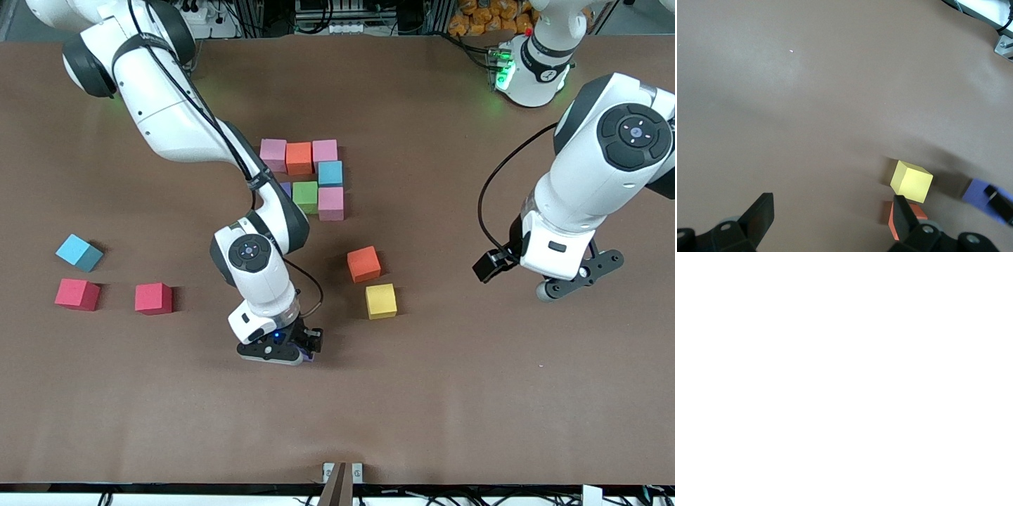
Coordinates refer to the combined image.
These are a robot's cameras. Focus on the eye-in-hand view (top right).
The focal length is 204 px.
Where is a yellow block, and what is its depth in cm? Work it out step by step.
Position in the image: (912, 181)
Edges: (892, 175), (929, 188)
Span in the image = sqrt((929 - 892)^2 + (188 - 175)^2) = 39 px
True span ≈ 8.1 cm
Depth = focal length * true span / span in the image = 204 * 8.1 / 39 = 42.4 cm
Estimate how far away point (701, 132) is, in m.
0.45
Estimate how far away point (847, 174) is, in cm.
47.4
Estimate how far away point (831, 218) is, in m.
0.48
